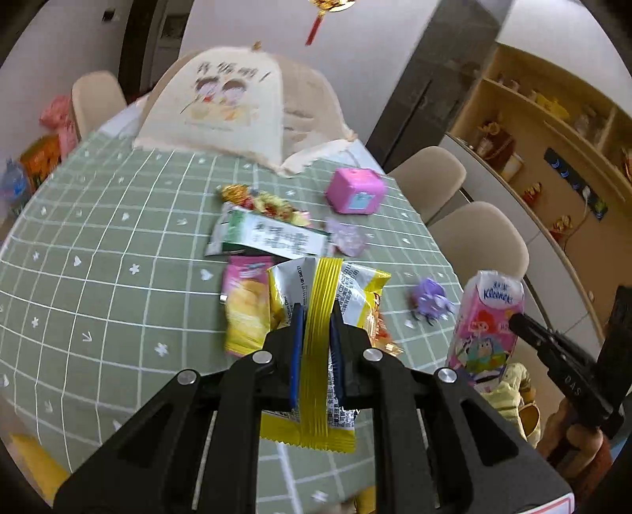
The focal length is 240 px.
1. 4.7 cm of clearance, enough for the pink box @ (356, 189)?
No
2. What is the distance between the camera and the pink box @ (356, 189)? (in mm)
About 428 mm
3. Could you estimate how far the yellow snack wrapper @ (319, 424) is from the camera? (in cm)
About 8.9 cm
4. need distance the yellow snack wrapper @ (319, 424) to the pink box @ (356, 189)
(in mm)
About 396 mm
